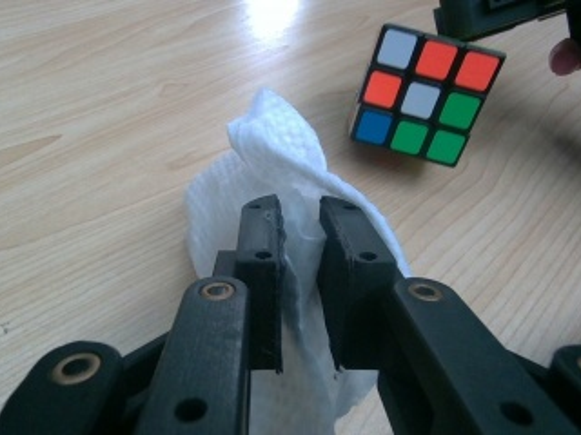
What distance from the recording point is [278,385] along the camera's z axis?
0.098m

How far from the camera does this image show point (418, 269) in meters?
0.191

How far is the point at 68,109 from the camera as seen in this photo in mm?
217

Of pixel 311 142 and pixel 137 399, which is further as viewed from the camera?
pixel 311 142

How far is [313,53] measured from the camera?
0.296 metres

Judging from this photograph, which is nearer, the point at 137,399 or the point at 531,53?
the point at 137,399

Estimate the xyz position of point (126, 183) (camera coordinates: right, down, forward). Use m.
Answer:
(-0.082, -0.017, 0.191)

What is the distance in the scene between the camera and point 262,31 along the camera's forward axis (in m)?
0.305

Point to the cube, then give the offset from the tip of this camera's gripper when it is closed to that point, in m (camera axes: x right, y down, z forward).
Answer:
[422, 96], offset (0.063, -0.067, 0.085)

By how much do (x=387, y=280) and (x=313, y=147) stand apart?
6.0 centimetres

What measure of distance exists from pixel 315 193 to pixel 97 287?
0.341 feet

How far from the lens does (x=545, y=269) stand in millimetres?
205

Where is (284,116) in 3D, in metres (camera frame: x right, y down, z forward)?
(-0.002, -0.033, 0.131)

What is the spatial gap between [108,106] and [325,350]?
0.650ft

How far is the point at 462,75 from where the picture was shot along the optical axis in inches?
7.57

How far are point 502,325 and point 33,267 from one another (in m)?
0.204

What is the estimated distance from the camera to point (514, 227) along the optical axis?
220 millimetres

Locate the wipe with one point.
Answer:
(276,144)

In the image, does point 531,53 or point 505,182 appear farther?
point 531,53
